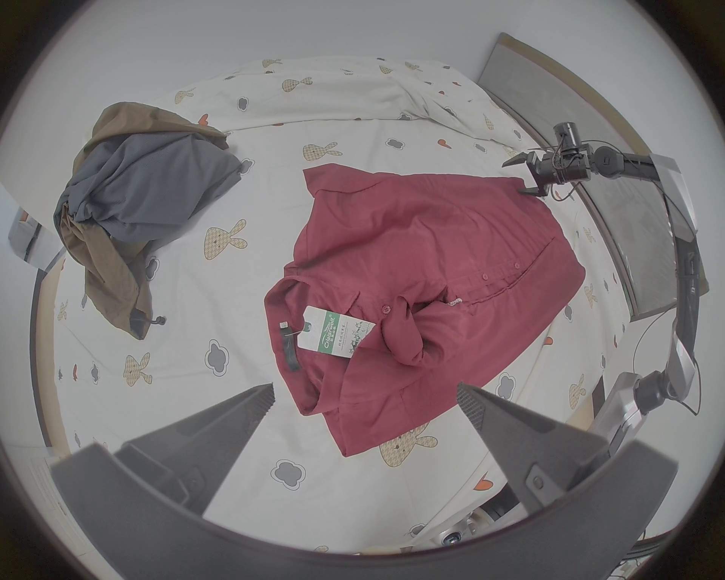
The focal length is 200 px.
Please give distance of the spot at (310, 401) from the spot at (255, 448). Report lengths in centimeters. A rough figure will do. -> Close to 12cm.
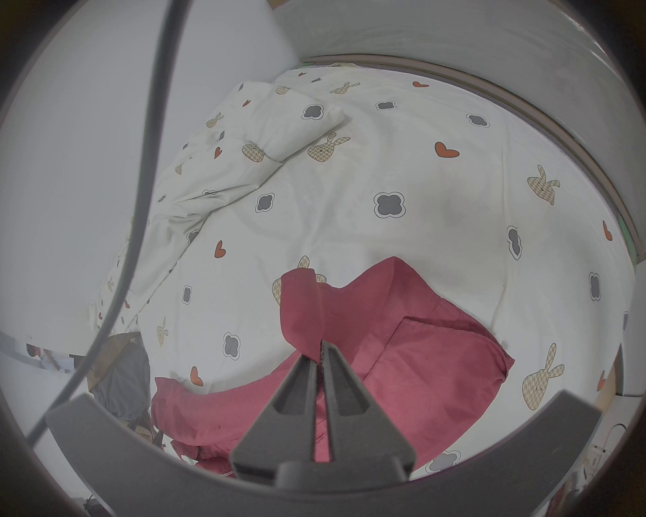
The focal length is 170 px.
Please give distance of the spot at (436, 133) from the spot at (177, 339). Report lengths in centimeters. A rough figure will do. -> Close to 70cm.
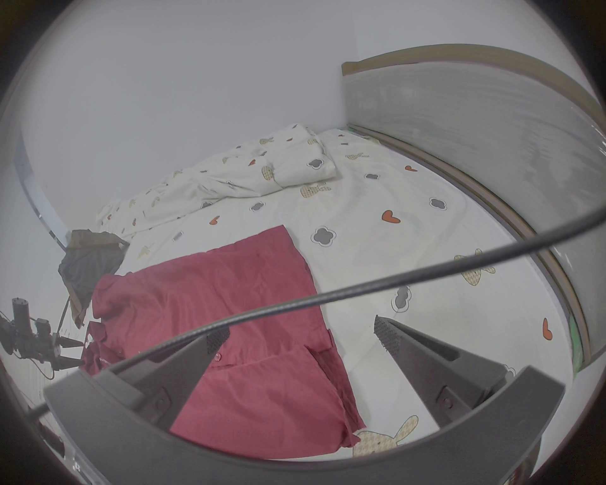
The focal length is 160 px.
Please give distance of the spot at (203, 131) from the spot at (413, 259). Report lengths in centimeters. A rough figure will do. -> Close to 116cm.
